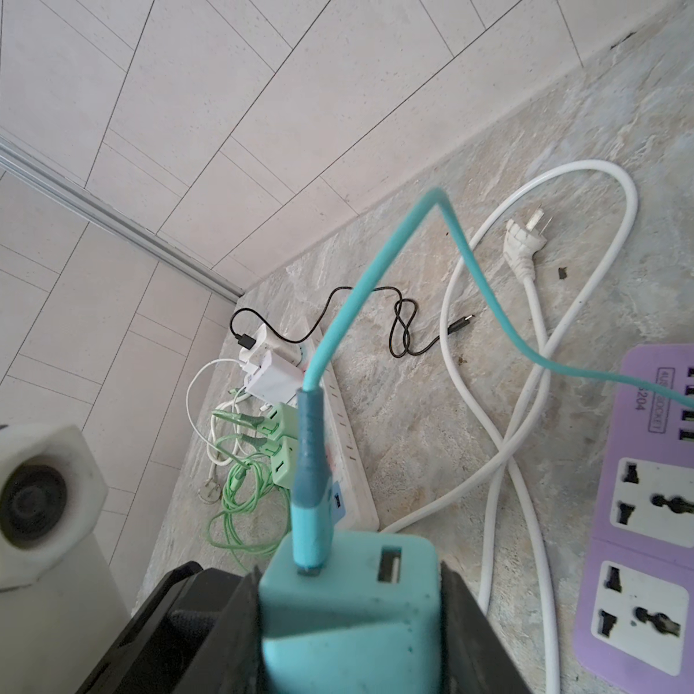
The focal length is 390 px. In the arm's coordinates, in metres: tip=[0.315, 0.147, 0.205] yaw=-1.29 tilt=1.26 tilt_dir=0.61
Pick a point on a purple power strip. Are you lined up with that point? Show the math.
Purple power strip: at (658, 553)
Spot straight below the gripper: (349, 597)
Offset right in the image ≈ 0.041 m
Offset up in the image ≈ 0.030 m
Image right, in the arm's axes = (cos(yaw), sin(yaw)) = (cos(-1.29), sin(-1.29)) = (0.277, -0.961)
Image up, in the arm's axes = (-sin(yaw), cos(yaw)) = (0.961, 0.277)
Move = offset right × image right + offset up × image up = 0.041 × (0.277, -0.961) + 0.030 × (0.961, 0.277) = (0.040, -0.031) m
Goal = tip + move = (0.315, 0.147) + (0.040, -0.031) = (0.355, 0.116) m
Length of the move = √(0.040² + (-0.031)²) = 0.051 m
Lined up (within 0.02 m)? 0.051 ≥ 0.02, so no
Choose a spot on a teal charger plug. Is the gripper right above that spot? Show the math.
Teal charger plug: at (349, 623)
Spot straight below the gripper: (349, 597)
Offset right in the image ≈ 0.012 m
Offset up in the image ≈ -0.008 m
Image right, in the arm's axes = (cos(yaw), sin(yaw)) = (cos(-1.29), sin(-1.29)) = (0.277, -0.961)
Image up, in the arm's axes = (-sin(yaw), cos(yaw)) = (0.961, 0.277)
Move = offset right × image right + offset up × image up = 0.012 × (0.277, -0.961) + (-0.008) × (0.961, 0.277) = (-0.004, -0.014) m
Goal = tip + move = (0.315, 0.147) + (-0.004, -0.014) = (0.311, 0.133) m
Length of the move = √((-0.004)² + (-0.014)²) = 0.015 m
Lined up (within 0.02 m)? 0.015 < 0.02, so yes
